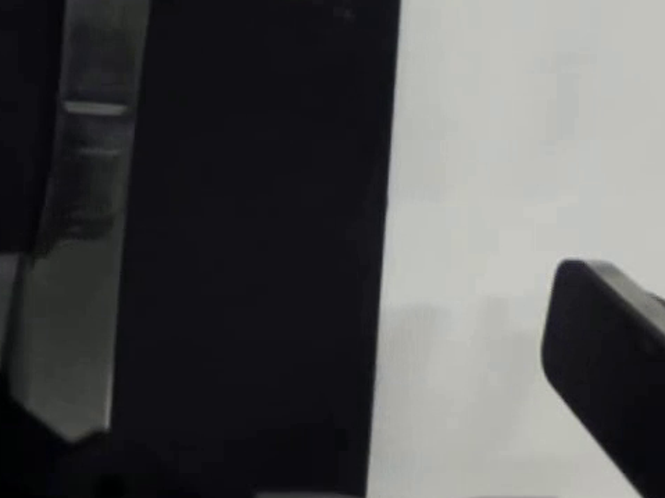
How far does pixel <188, 278> lie from the point of view of this shot? Roughly is fine. Spell it out.
Seven inches
Give me the depth of pixel <224, 287>. Roughly is fine. Spell it out.
Seven inches
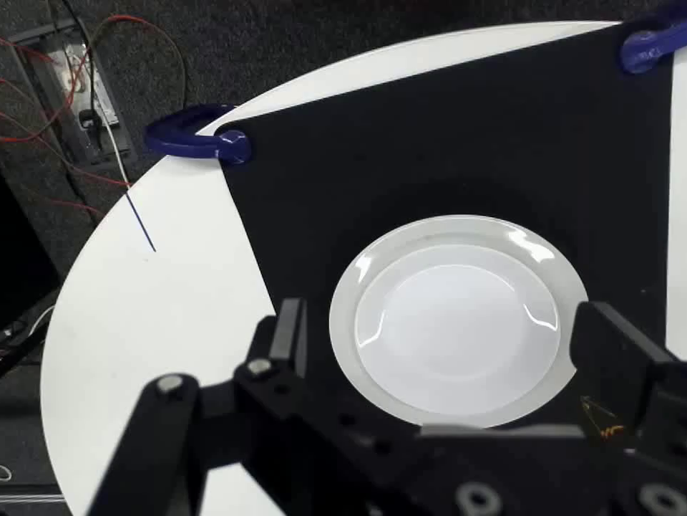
How far does pixel <646, 463> lie from the point of view of this shot? Roughly is fine. Spell it out.
Three inches
Give me the depth of pixel <343, 383>. Roughly is fine. Spell it out.
Twenty-one inches
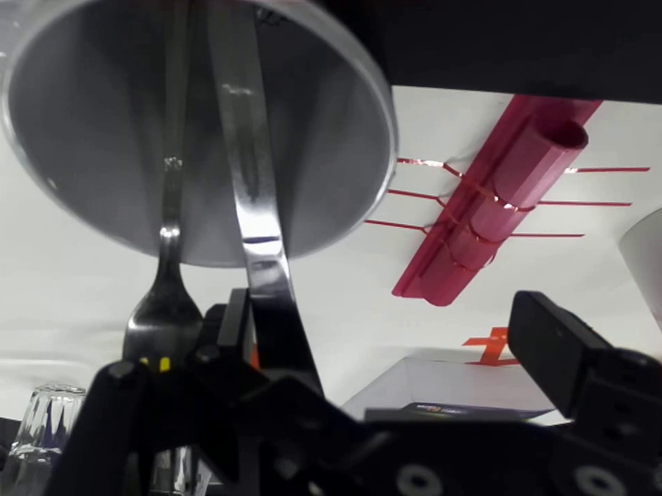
How far does pixel <73, 398> lie from the point of view of this shot? Roughly is fine. Spell it out.
Twenty-one inches
Give me the depth of pixel <301, 145>. Roughly is fine. Spell it out.
Six inches
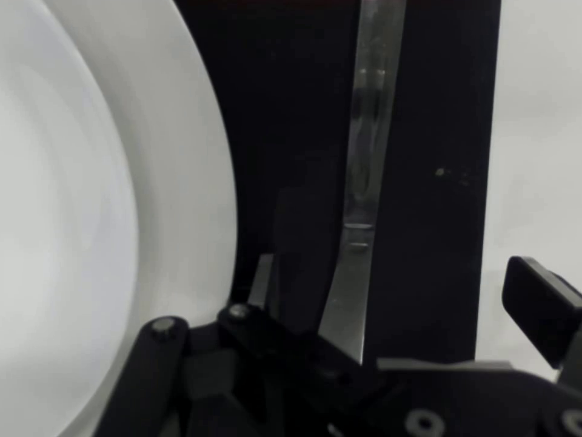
How far does pixel <73, 84> lie from the point of view of this shot? Roughly is fine. Spell it out.
Five inches
Give me the depth of pixel <487, 353>. Roughly is fine. Spell it out.
Seven inches
